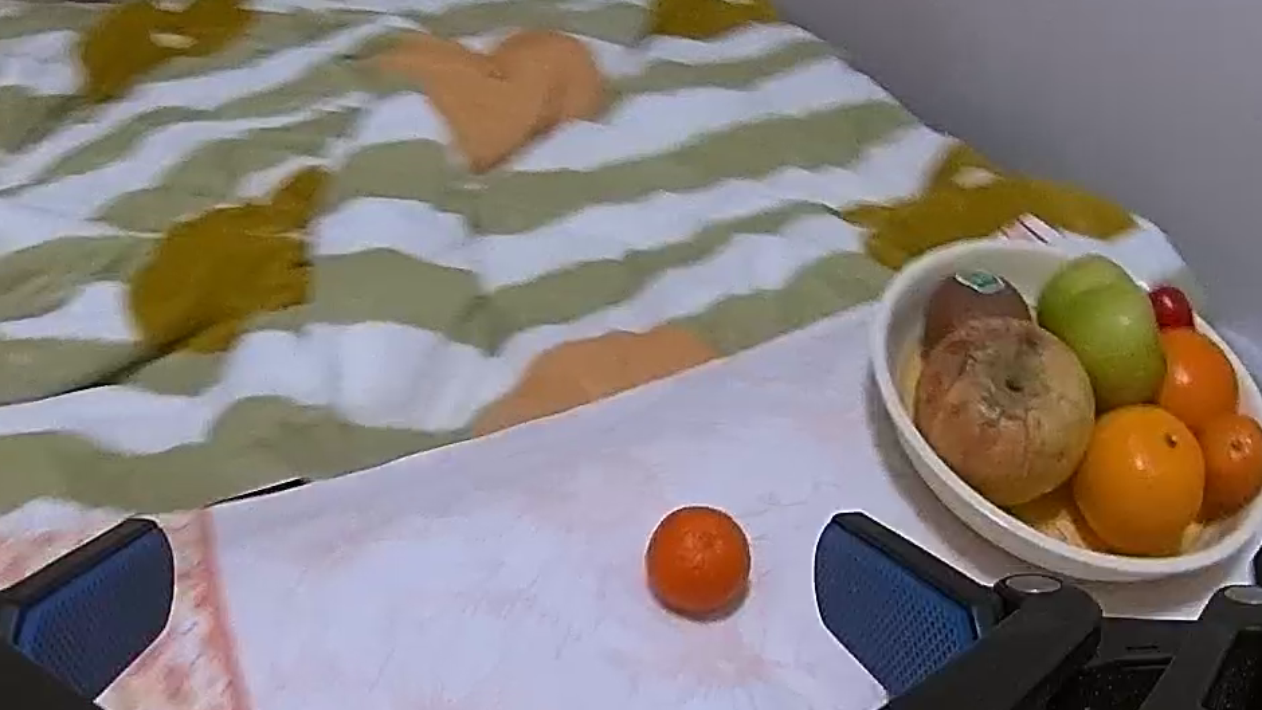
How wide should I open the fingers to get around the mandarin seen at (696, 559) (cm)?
3.7 centimeters

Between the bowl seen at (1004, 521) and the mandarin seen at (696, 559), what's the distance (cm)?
11.5 centimeters

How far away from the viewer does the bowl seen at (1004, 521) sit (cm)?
31.9 centimeters

